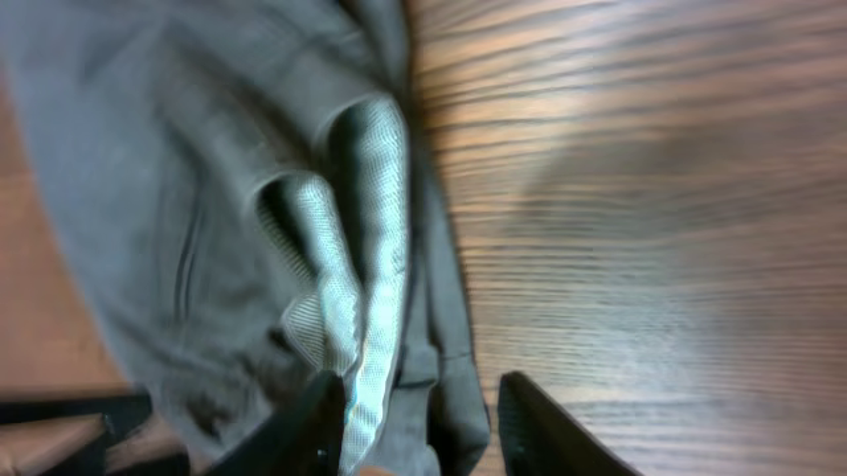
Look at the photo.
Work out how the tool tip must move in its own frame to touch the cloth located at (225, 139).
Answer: left: 8.6 centimetres / up: 3.2 centimetres / forward: 11.7 centimetres
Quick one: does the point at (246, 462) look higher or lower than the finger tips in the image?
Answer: lower
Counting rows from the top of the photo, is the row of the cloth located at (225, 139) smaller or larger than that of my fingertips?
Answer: smaller
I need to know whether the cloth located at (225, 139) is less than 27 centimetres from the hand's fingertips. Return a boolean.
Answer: true
